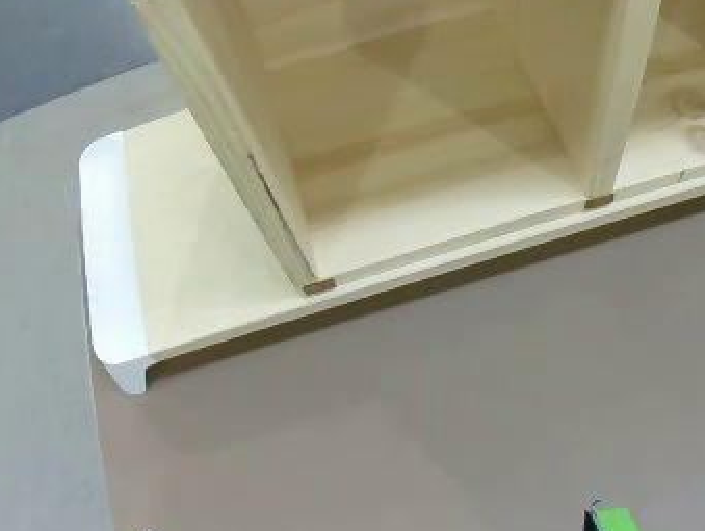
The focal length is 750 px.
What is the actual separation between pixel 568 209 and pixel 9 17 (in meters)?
1.959

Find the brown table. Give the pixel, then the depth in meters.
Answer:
(479, 415), 0.492 meters

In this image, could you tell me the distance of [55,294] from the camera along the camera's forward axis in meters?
1.515

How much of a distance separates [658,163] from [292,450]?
1.034 ft

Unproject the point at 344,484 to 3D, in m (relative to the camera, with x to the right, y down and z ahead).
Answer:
(-0.007, 0.145, 0.488)

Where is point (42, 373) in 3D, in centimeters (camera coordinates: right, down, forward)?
(-63.4, 21.1, 144.1)

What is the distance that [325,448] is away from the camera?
50.1 centimetres

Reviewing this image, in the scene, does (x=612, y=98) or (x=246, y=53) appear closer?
(x=612, y=98)

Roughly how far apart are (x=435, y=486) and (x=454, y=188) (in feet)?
0.644

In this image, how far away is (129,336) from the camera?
50.4cm

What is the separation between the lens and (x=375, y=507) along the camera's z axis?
479 millimetres

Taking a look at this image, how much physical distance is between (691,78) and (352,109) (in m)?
0.246

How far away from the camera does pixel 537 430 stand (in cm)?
48.1

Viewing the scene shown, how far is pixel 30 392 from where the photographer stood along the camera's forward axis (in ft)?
4.684

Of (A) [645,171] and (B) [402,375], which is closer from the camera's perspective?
(A) [645,171]

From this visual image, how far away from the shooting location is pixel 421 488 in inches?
18.84

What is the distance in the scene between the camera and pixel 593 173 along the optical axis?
45.2 cm

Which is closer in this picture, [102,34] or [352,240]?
[352,240]
